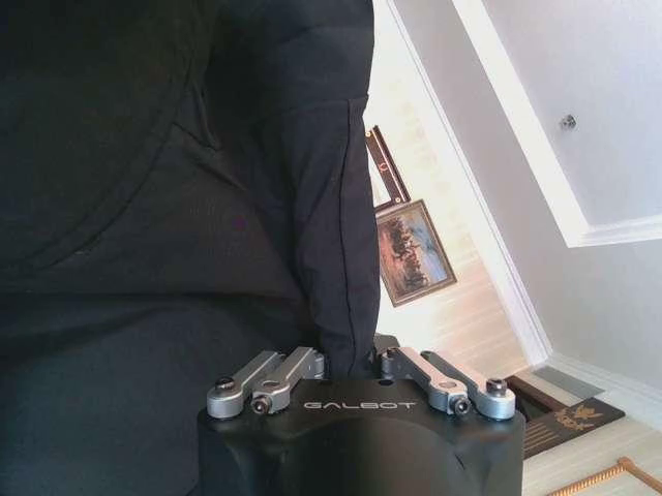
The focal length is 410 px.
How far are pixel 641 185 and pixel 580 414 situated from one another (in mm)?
1469

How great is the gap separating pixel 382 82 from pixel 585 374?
3.002m

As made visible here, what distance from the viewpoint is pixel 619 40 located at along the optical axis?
6.032 ft

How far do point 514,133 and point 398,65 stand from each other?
1.535 m

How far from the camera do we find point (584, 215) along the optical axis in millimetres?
2605

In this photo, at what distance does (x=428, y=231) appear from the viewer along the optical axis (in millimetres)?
3693

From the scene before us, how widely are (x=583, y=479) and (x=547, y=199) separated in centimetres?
164.5

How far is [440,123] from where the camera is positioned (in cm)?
375.7

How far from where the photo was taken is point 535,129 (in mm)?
2684

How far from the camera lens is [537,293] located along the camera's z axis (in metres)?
3.442

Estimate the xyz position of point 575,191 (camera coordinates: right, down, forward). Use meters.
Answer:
(1.606, -0.379, 2.583)

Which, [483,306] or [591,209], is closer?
[591,209]

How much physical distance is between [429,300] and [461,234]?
2.212 ft

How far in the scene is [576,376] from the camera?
10.126 ft

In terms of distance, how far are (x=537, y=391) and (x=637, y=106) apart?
2.172 meters

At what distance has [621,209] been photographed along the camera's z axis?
2.271 meters

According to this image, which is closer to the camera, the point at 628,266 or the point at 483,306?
the point at 628,266

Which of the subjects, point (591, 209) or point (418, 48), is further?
point (418, 48)

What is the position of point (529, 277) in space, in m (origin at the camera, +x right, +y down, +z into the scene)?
(1.746, 0.232, 3.462)

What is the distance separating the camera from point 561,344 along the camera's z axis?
340.5 centimetres

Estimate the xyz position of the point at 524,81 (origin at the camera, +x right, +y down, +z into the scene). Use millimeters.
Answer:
(1290, -1100, 2601)
